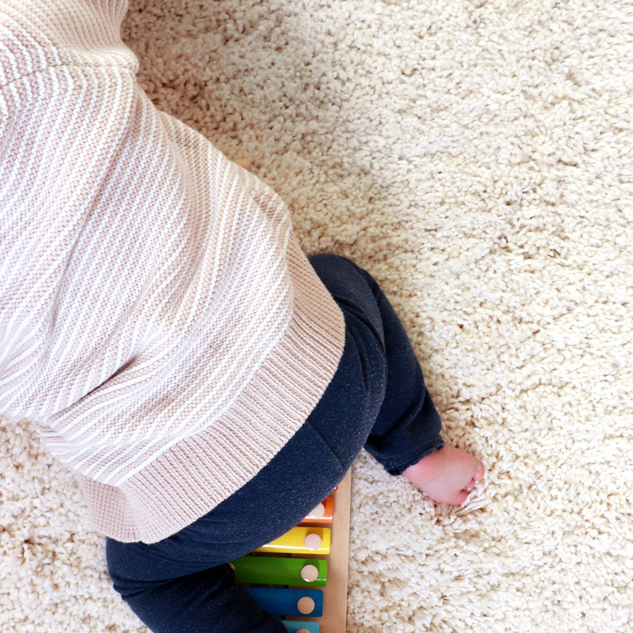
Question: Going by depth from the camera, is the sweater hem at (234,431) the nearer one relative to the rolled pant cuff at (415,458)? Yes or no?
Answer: yes

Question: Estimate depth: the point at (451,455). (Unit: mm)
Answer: The depth is 912mm.

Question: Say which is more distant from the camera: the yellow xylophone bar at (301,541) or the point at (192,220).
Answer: Farther: the yellow xylophone bar at (301,541)

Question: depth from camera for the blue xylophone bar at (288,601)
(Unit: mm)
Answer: Depth: 920mm.

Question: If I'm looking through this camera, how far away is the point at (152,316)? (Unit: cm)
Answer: About 69.2cm from the camera.

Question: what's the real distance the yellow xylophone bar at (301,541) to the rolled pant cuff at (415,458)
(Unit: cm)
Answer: Around 14.6cm.

